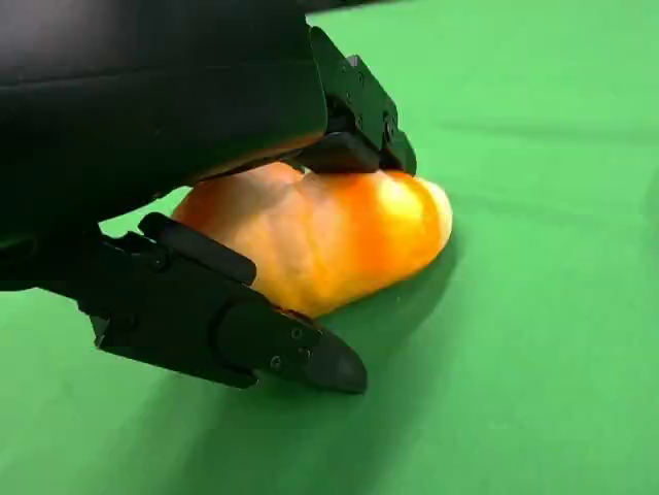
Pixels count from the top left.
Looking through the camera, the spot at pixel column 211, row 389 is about 14.6 cm away.
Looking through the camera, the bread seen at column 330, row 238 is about 12.7 cm away.
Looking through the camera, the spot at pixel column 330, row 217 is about 12.7 cm away.
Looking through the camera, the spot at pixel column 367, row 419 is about 12.0 cm away.
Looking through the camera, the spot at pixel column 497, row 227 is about 16.0 cm away.
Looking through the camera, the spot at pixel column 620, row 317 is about 11.8 cm away.
